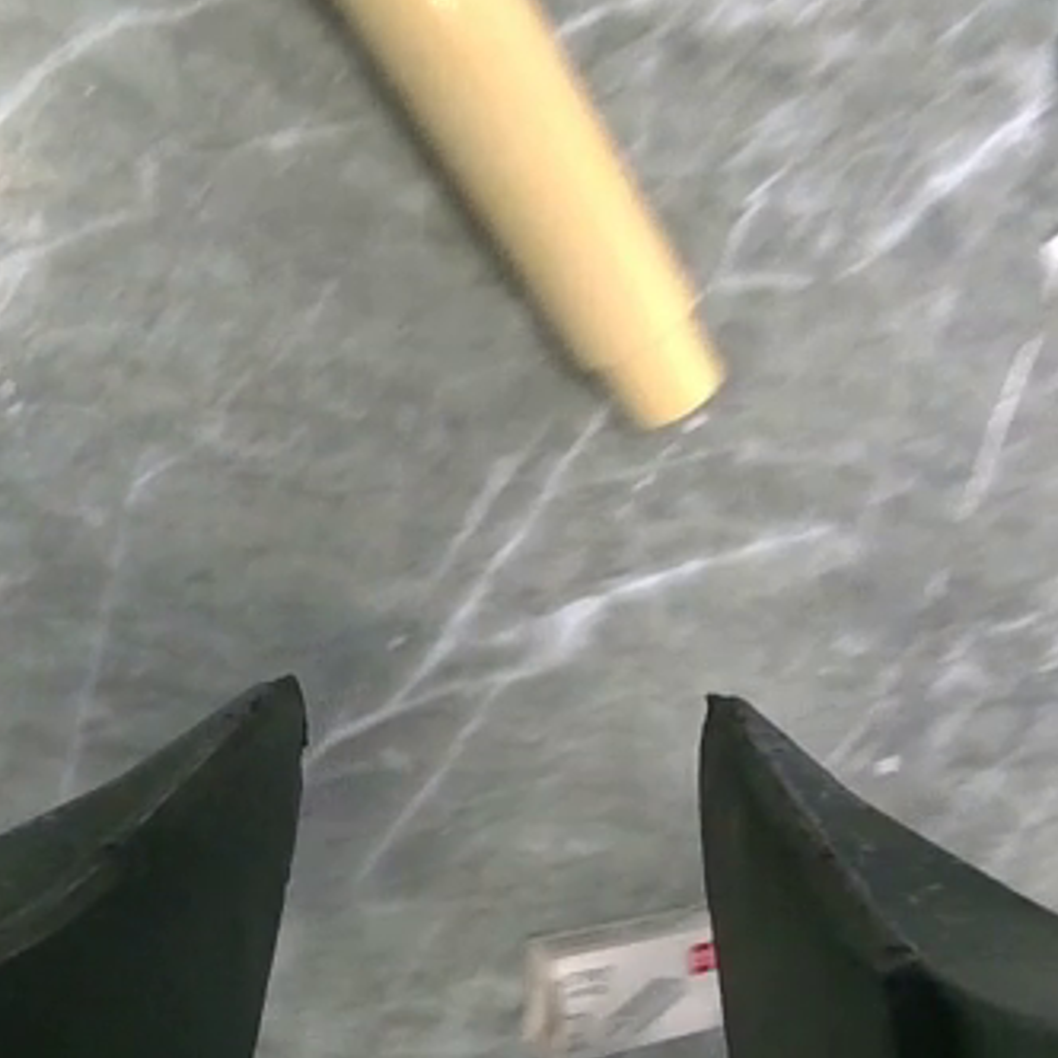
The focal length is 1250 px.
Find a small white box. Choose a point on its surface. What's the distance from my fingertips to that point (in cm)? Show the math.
Where the fingertips would meet: pixel (500, 717), depth ≈ 14.9 cm
Small white box: pixel (613, 989), depth ≈ 32.5 cm
Ahead = object depth − fingertip depth = 32.5 − 14.9 = 17.6 cm
Right of the fingertips ≈ 2.2 cm
Down from the fingertips ≈ 9.2 cm
Straight-line distance = √(ahead² + right² + down²) = √(17.6² + 2.2² + 9.2²) = 20.0 cm
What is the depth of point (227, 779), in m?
0.12
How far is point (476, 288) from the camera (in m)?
0.29
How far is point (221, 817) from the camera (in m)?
0.12
